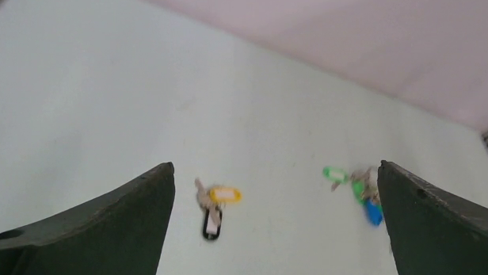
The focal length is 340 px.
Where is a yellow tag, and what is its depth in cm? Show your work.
Position in the image: (223, 194)
Edges: (210, 194), (241, 194)
Apparent size = 241 - 210 = 31 px
Actual size: about 4.5 cm
Distance from the camera = focal length * actual size / apparent size = 340 * 4.5 / 31 = 49.4 cm
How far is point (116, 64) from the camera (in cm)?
52.7
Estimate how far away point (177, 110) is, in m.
0.531
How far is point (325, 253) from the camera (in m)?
0.509
